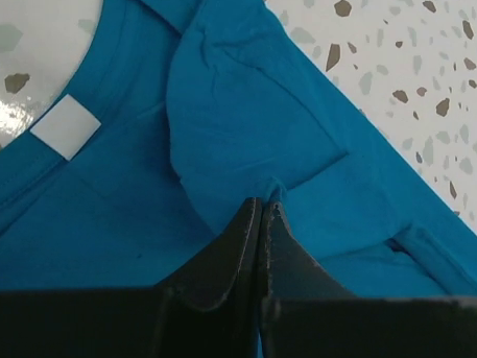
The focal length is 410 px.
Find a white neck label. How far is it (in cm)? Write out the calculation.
Pixel: (65, 125)
Opposite edges: (49, 145), (83, 106)
Size in the image = √((83 - 49)² + (145 - 106)²) = 52 px
Physical size ≈ 2.6 cm
Depth = focal length × physical size / size in the image = 410 × 2.6 / 52 = 20.5 cm
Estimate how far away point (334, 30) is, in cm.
32.3
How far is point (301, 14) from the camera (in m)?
0.307
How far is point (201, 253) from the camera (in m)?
0.095
